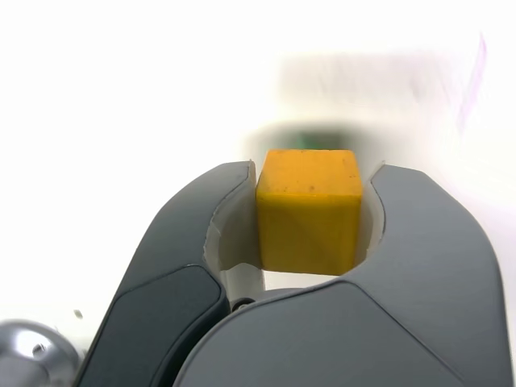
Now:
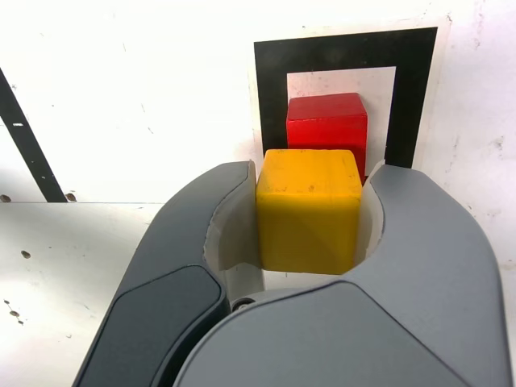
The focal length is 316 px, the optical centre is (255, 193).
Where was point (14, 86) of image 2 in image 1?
hidden
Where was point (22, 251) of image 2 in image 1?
out of view
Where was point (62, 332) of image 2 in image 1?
out of view
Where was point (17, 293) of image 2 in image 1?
out of view
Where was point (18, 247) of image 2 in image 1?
out of view
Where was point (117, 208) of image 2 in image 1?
out of view
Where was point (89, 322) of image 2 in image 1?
out of view
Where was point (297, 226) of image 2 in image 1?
moved
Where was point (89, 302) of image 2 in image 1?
out of view
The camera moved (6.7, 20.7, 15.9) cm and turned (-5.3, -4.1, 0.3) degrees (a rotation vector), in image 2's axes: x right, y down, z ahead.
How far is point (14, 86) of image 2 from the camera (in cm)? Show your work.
Match in image 1: hidden, so can't triangulate
Estimated depth ≈ 21.2 cm
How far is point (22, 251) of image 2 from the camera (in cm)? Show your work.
Match in image 1: out of view, so can't triangulate
Estimated depth ≈ 30.6 cm
